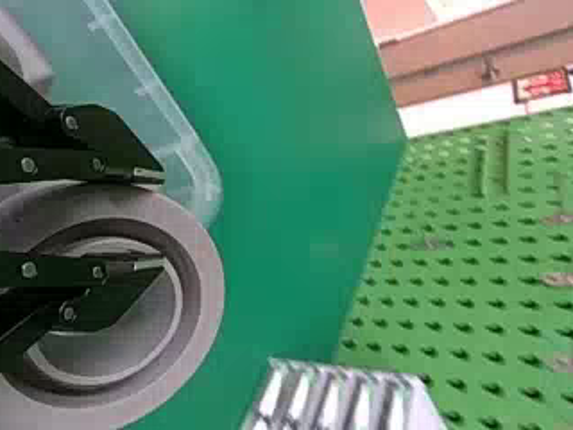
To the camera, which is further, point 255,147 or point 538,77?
point 538,77

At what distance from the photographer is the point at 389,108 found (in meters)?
1.066

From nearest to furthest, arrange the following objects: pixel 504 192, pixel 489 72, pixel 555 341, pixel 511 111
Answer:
pixel 555 341
pixel 504 192
pixel 511 111
pixel 489 72

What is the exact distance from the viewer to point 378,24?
248.2cm

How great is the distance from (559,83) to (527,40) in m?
0.356

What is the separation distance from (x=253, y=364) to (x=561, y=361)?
1.424 ft

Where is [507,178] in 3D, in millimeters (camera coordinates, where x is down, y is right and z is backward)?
(-83, 497, -828)

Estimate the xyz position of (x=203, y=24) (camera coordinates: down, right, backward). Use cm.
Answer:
(-25.8, -11.1, -53.4)

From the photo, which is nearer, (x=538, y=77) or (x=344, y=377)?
(x=344, y=377)

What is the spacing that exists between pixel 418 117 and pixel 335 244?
0.973 m

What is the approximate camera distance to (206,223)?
12.44 inches

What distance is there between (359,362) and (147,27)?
59.3 cm

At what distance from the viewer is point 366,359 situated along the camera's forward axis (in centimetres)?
66.5

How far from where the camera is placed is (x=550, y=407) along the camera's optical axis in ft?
1.557

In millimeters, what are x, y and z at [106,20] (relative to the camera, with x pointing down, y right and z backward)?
(-127, -117, -262)

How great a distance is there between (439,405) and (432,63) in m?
1.678

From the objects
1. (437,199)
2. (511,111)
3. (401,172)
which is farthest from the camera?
(511,111)

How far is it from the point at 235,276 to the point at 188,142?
26.0cm

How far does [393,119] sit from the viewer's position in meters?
1.082

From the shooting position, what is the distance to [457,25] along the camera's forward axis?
2.008m

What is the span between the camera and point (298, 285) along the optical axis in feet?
2.109

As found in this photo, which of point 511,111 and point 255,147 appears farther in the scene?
point 511,111

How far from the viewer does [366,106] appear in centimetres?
94.0
